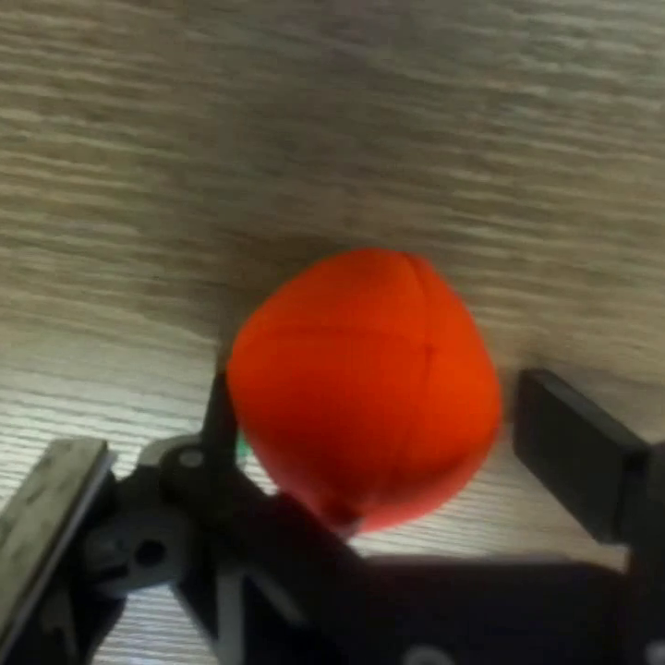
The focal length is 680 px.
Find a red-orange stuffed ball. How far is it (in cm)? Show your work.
Position in the image: (370, 379)
Edge pixels: (259, 459), (476, 324)
Apparent size = sqrt((476 - 259)^2 + (459 - 324)^2) = 256 px
Actual size ≈ 4.9 cm
Depth = focal length * actual size / apparent size = 680 * 4.9 / 256 = 13.0 cm
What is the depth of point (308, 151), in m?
0.136
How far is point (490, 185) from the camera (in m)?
0.139
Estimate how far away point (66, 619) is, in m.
0.096
